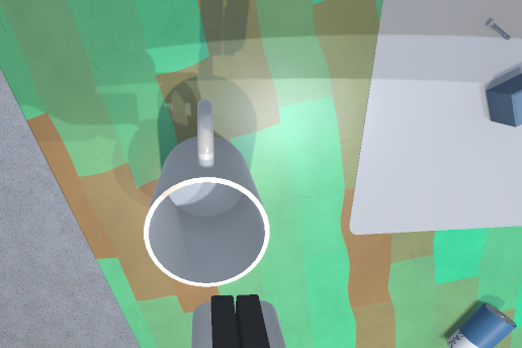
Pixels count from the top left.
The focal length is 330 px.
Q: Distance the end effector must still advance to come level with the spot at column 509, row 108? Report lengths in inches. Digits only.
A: 6.6
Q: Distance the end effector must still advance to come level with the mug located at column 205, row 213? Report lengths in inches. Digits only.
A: 7.3
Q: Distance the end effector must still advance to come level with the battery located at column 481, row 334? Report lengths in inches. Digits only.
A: 6.3
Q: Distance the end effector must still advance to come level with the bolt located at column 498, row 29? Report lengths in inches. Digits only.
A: 7.4
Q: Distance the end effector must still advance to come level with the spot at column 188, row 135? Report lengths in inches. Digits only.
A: 7.5
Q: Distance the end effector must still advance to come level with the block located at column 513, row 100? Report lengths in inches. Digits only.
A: 6.5
